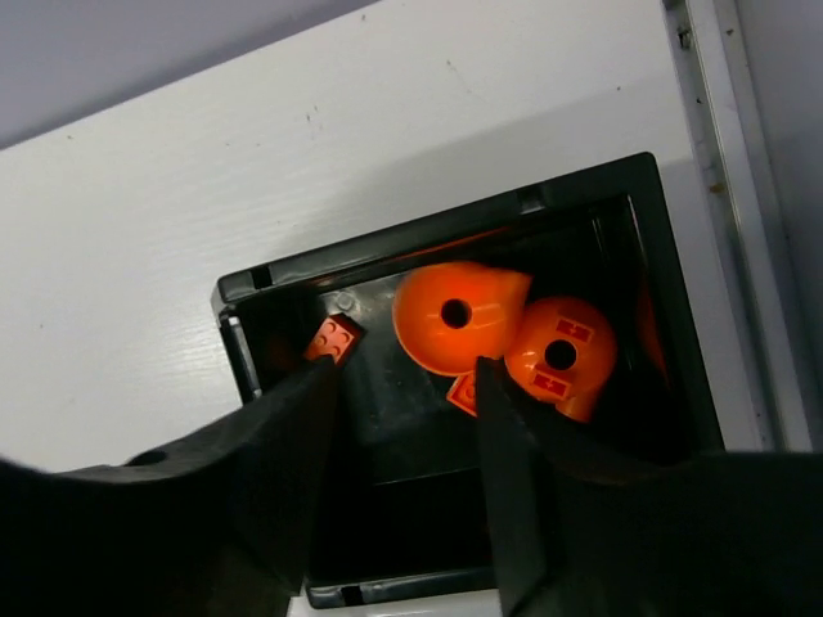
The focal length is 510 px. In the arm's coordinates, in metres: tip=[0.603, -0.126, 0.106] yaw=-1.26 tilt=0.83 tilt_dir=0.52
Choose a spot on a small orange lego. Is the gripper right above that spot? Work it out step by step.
Small orange lego: at (338, 333)
Spot straight below the gripper: (438, 344)
Error right in the picture ≈ -0.052 m
Error up in the picture ≈ 0.000 m
Picture right, in the arm's axes = (cos(yaw), sin(yaw)) = (cos(-1.26), sin(-1.26)) = (0.306, -0.952)
Picture up, in the arm's axes = (-sin(yaw), cos(yaw)) = (0.952, 0.306)
Move = error right × picture right + error up × picture up = -0.052 × (0.306, -0.952) + 0.000 × (0.952, 0.306) = (-0.016, 0.050) m
New position = tip + move = (0.603, -0.126) + (-0.016, 0.050) = (0.587, -0.076) m
Distance to move = √((-0.016)² + 0.050²) = 0.052 m
Lined up (within 0.02 m)? 0.052 ≥ 0.02, so no
